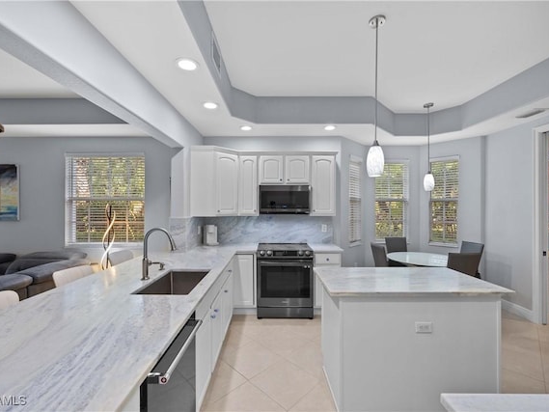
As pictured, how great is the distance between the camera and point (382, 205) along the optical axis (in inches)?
198

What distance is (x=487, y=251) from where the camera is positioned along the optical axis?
4329mm

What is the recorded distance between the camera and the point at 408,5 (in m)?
2.04

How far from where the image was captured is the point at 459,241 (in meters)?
4.65

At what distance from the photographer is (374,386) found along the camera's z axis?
1863mm

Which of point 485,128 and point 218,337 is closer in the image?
point 218,337

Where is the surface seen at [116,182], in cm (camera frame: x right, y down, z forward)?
(-264, -39, 444)

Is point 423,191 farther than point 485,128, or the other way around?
point 423,191

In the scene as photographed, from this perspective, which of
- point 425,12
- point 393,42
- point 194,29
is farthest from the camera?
point 393,42

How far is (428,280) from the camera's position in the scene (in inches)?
83.8

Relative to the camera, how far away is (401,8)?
6.78 ft

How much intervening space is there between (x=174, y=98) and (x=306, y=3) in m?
1.55

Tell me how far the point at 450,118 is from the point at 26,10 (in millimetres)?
4866

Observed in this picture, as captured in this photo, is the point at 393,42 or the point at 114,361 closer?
the point at 114,361

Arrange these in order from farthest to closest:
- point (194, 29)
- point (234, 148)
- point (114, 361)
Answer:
1. point (234, 148)
2. point (194, 29)
3. point (114, 361)

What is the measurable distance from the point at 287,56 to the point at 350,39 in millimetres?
620

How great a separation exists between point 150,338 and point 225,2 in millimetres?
2235

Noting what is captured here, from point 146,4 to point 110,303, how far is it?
1714 millimetres

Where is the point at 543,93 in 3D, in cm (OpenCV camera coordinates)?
(279, -117, 287)

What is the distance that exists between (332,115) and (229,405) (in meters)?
3.47

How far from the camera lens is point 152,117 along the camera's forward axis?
8.06 feet

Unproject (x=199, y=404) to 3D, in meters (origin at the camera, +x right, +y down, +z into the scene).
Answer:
(-0.52, 1.38, 1.86)

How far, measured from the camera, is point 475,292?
1858 millimetres
